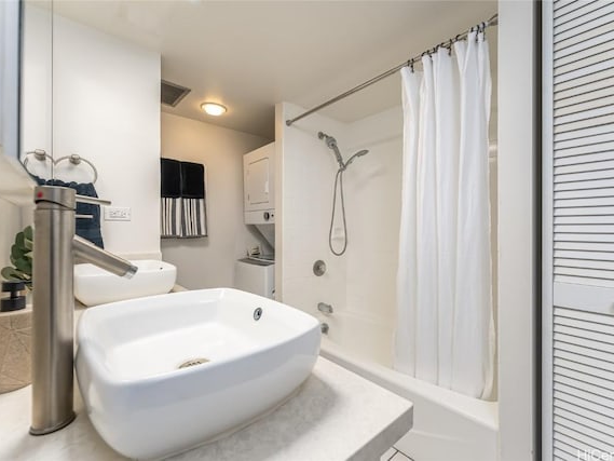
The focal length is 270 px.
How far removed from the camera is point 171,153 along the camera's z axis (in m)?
2.48

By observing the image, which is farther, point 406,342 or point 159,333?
point 406,342

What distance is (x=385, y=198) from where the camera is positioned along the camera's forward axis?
2.33m

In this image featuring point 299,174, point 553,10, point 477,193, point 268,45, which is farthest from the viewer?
point 299,174

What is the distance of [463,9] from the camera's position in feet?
4.07

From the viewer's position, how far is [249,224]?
2.80 meters

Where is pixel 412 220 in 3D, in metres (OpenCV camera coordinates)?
(0.57, -0.05, 1.44)

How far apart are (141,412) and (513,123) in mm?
1260

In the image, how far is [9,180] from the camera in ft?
2.26

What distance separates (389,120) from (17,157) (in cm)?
228

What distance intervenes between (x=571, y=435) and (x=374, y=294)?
1.60 meters

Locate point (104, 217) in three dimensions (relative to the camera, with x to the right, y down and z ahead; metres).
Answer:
(-1.06, -0.07, 1.49)

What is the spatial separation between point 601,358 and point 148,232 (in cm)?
200

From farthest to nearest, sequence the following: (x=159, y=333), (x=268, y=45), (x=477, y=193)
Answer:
(x=268, y=45) > (x=477, y=193) > (x=159, y=333)

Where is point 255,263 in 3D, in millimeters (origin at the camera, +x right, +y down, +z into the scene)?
(-468, 309, 2538)

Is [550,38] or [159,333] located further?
[550,38]

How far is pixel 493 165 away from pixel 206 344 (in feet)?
5.97

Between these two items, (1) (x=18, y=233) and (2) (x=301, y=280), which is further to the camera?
(2) (x=301, y=280)

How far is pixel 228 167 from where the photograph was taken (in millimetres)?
2790

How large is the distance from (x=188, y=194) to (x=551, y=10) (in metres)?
2.44

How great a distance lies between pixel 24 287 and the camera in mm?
538

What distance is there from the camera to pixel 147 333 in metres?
0.71

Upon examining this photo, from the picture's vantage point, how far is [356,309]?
251 centimetres
